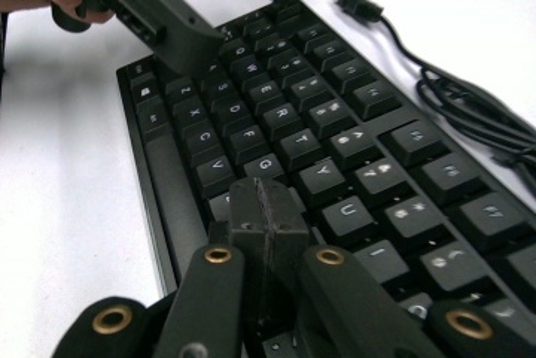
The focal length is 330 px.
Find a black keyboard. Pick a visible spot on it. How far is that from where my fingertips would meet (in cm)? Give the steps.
Where the fingertips would meet: at (248, 198), depth ≈ 11.2 cm
Black keyboard: at (294, 115), depth ≈ 15.0 cm
Forward = object depth − fingertip depth = 15.0 − 11.2 = 3.8 cm
Right of the fingertips ≈ 2.4 cm
Down from the fingertips ≈ -3.6 cm
Total distance = √(forward² + right² + down²) = √(3.8² + 2.4² + (-3.6)²) = 5.8 cm
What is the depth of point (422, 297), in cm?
9.8
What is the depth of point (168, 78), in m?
0.188
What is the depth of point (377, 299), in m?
0.055
